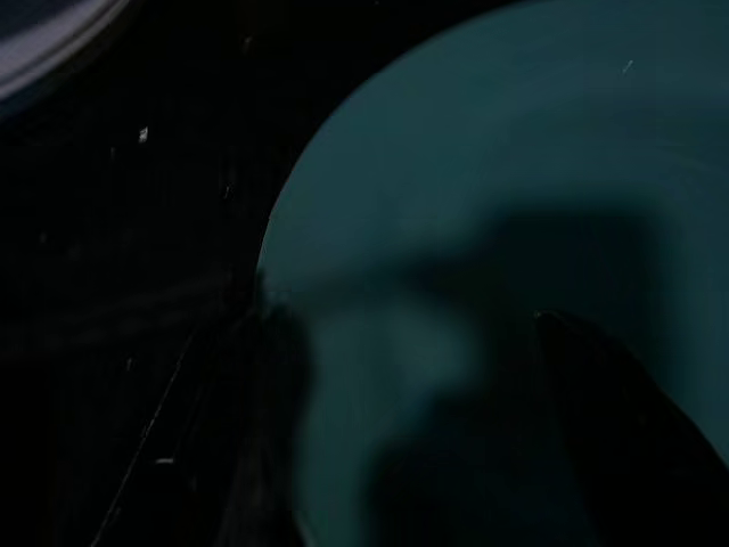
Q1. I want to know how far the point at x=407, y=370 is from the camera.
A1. 13.1 cm

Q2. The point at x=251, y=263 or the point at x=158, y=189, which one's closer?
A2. The point at x=251, y=263

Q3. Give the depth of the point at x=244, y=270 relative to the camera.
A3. 15.5 cm

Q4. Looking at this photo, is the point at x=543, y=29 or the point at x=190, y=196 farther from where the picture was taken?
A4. The point at x=190, y=196

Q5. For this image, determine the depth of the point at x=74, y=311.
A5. 16.5 cm

